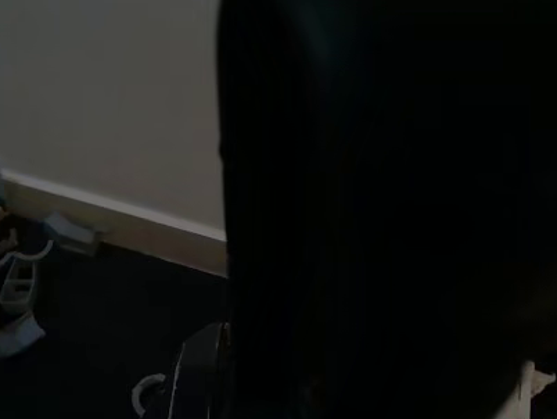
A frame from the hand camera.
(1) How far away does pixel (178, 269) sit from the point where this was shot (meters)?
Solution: About 0.782 m.
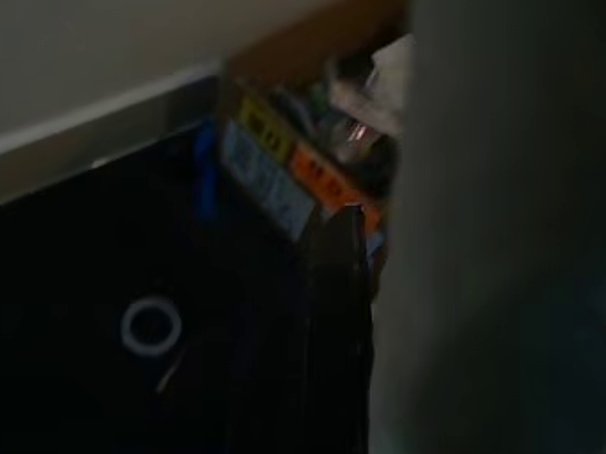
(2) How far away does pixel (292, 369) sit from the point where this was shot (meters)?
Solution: About 0.077 m.
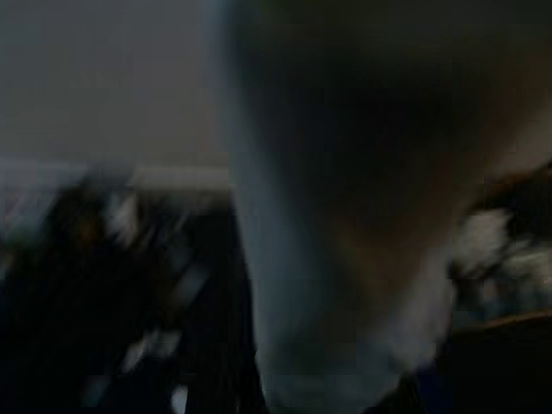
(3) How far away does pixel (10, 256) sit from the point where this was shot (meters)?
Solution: About 0.599 m.
